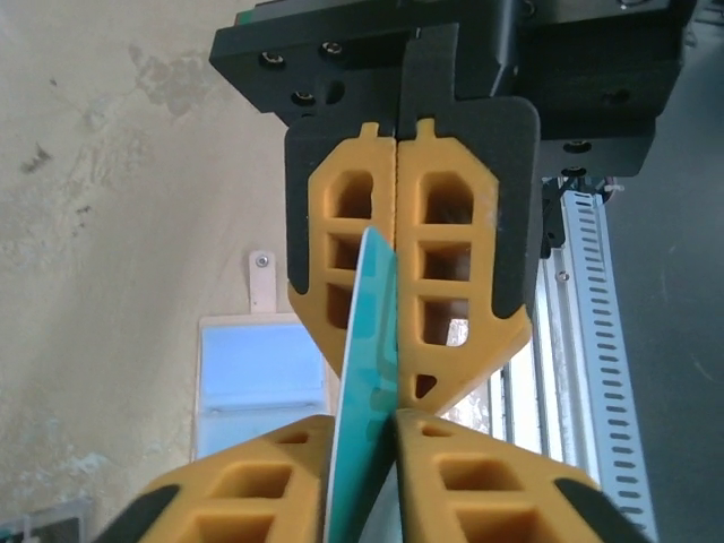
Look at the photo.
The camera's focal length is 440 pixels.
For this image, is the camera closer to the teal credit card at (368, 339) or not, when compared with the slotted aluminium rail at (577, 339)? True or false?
true
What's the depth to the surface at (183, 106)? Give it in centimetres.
45.9 centimeters
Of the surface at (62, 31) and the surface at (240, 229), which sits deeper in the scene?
the surface at (62, 31)
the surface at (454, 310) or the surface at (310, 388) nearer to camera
the surface at (454, 310)
